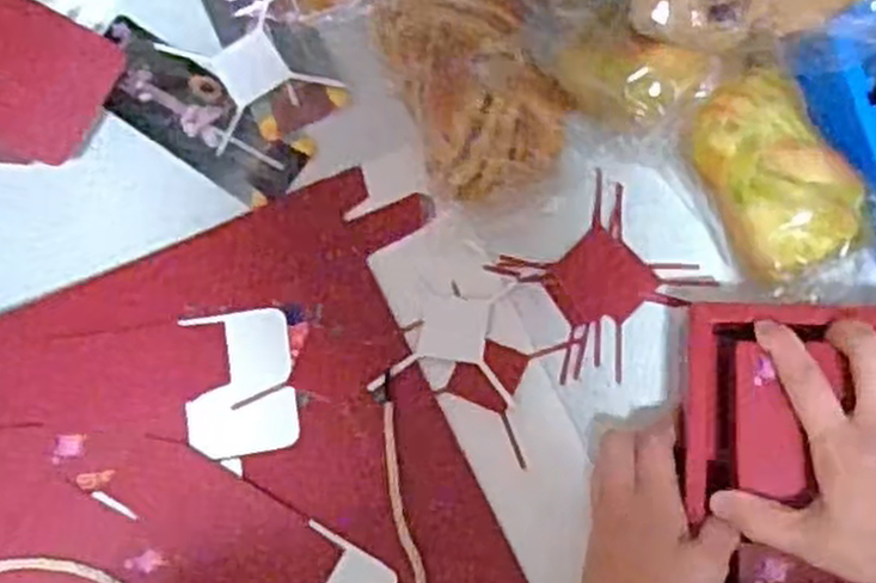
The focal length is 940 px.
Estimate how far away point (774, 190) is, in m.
0.516
